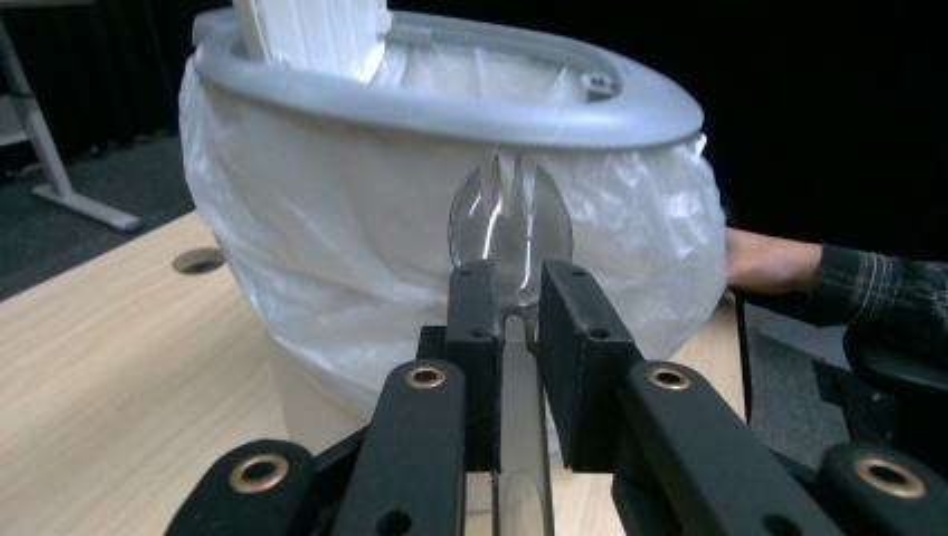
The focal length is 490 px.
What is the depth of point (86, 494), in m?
0.284
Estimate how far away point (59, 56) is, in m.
1.893
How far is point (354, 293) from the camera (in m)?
0.191
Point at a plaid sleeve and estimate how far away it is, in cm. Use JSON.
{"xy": [879, 295], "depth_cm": 42.0}
